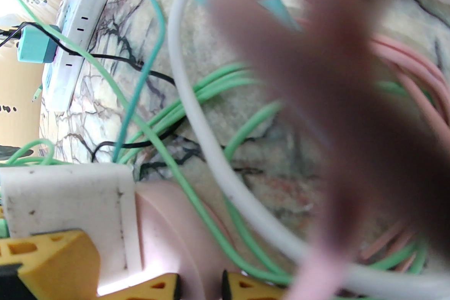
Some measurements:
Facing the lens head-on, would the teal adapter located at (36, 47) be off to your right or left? right
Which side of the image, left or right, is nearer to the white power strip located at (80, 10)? left
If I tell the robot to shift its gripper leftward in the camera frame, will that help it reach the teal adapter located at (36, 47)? yes
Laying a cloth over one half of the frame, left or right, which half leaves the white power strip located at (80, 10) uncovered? right
